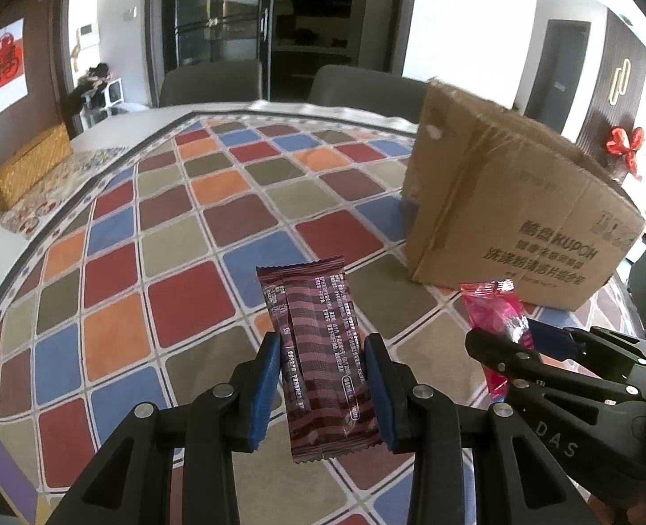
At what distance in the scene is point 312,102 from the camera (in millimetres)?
614

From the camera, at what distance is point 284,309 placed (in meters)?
0.125

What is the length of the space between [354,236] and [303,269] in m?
0.139

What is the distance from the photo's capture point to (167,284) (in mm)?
209

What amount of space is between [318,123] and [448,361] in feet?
1.583

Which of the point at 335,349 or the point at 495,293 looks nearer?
the point at 335,349

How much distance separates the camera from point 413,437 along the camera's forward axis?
6.2cm

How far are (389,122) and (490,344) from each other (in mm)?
562

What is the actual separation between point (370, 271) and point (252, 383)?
173mm

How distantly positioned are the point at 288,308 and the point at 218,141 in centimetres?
40.5

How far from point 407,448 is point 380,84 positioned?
727 mm

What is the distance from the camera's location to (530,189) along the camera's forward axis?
0.139m

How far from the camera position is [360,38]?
3.665ft

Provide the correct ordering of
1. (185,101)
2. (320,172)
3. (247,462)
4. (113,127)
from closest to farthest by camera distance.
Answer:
(247,462)
(320,172)
(113,127)
(185,101)

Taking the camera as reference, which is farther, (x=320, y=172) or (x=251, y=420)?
(x=320, y=172)

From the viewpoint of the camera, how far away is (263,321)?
19.5 centimetres

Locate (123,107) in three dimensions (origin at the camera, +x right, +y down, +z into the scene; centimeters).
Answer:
(-134.6, -107.2, 126.3)

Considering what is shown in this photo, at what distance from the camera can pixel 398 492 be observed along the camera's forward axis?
117 mm

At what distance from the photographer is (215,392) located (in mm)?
73

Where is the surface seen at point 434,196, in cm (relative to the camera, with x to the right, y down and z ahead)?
(8.2, -4.9, 18.7)

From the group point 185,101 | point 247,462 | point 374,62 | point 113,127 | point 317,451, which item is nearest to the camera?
point 317,451

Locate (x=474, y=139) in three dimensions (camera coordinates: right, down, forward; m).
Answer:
(0.088, -0.072, 0.130)
